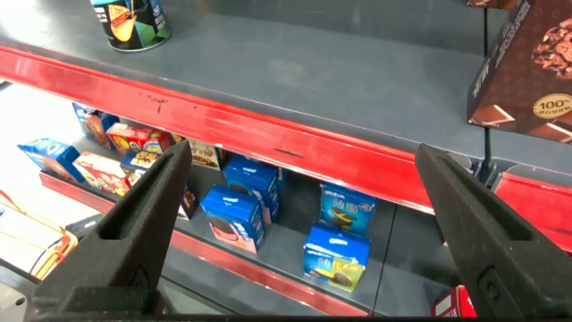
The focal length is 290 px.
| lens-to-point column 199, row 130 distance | 28 cm. |
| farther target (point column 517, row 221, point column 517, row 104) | Point column 517, row 104. |
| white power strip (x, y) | Not in frame. |
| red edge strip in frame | 1. |
